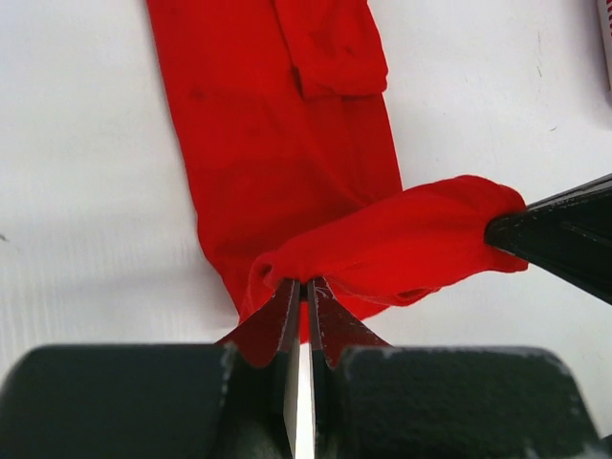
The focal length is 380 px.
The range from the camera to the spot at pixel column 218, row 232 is twenty-six centimetres.
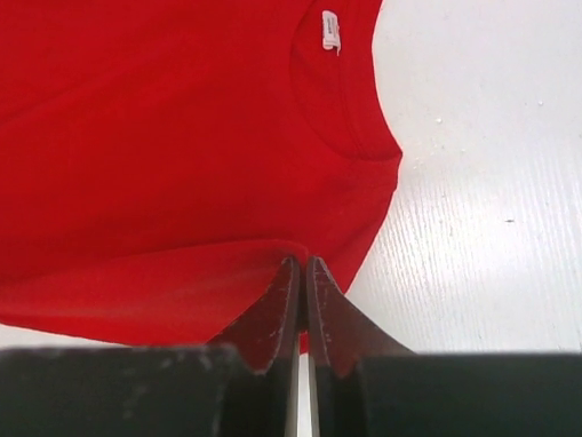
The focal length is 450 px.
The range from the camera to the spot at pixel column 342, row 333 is eight centimetres.
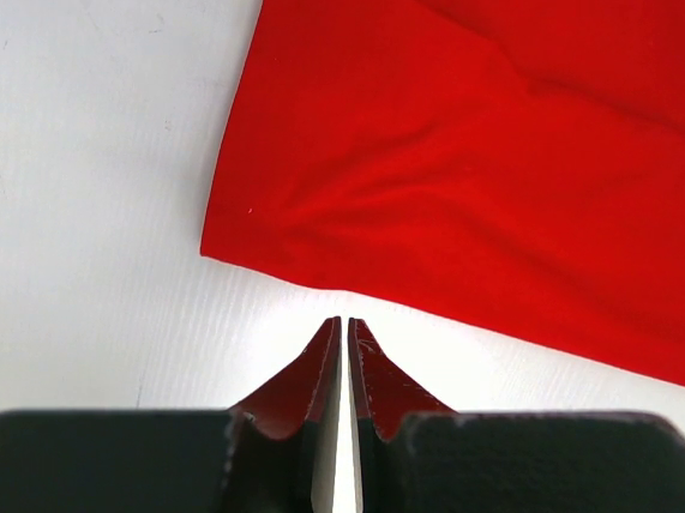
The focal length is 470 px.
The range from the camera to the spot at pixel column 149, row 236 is twenty-three centimetres.
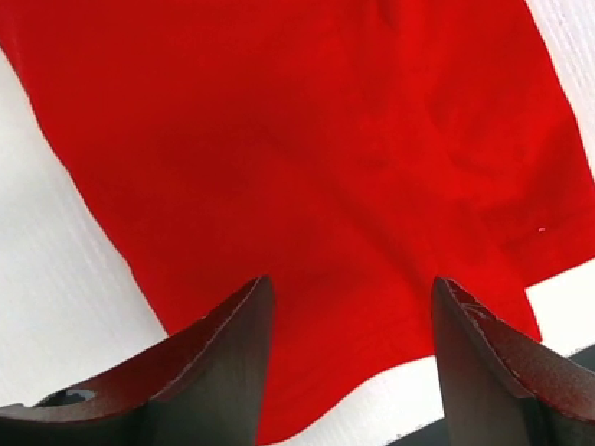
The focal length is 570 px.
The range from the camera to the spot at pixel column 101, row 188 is twenty-three centimetres.
